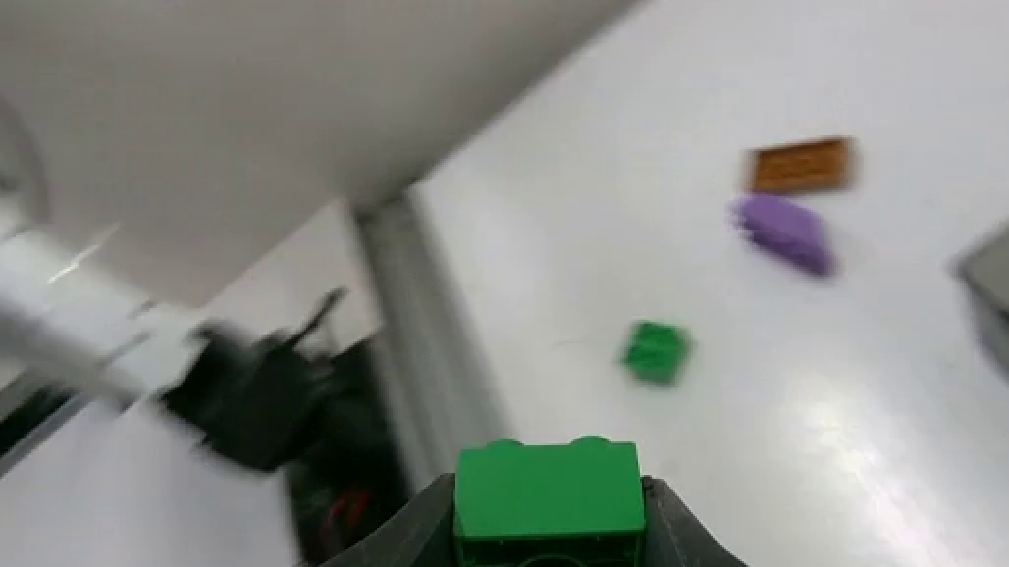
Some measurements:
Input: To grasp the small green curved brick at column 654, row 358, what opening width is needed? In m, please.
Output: 0.036 m
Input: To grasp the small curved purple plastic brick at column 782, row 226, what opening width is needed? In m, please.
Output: 0.031 m
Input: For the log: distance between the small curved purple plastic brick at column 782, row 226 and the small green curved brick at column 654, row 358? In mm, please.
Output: 107 mm
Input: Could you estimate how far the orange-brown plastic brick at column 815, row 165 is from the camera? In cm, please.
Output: 48.3 cm
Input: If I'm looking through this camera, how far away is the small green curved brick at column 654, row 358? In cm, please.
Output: 47.1 cm
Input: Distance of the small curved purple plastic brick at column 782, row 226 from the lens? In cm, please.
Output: 45.1 cm
